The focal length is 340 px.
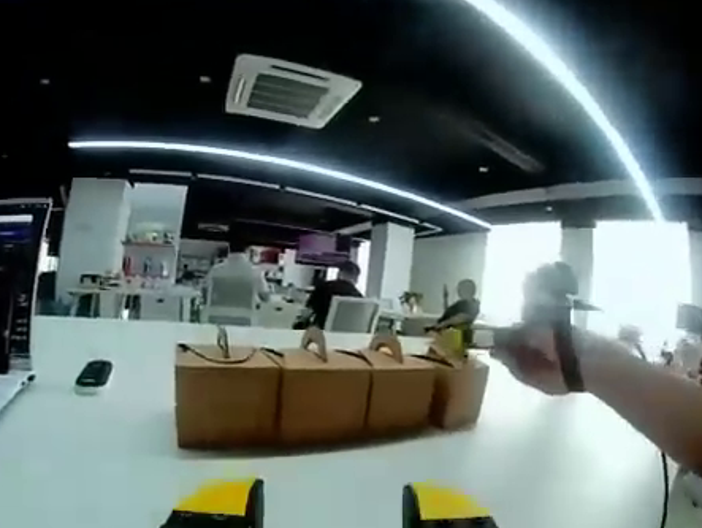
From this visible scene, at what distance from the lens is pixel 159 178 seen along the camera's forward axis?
4433mm

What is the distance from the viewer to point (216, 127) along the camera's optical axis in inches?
126.42

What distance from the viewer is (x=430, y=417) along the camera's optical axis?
0.40 m

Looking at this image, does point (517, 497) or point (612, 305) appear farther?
point (612, 305)

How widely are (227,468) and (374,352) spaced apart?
0.733 feet

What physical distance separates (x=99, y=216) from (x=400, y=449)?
5.16 meters

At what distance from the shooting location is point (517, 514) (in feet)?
0.63

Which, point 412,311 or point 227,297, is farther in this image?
point 412,311

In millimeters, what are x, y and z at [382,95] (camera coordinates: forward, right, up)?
(2671, 294, 1487)

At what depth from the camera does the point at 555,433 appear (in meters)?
0.38

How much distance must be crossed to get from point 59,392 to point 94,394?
0.05 metres

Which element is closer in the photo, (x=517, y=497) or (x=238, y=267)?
(x=517, y=497)

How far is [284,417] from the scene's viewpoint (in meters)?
0.29

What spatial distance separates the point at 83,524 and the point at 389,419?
32.4 centimetres

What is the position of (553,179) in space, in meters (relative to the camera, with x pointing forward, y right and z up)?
(3.557, 2.513, 1.166)

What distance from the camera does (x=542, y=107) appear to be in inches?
91.31

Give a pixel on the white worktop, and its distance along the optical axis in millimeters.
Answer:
(78, 479), 146 millimeters

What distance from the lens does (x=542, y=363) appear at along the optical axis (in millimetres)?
318
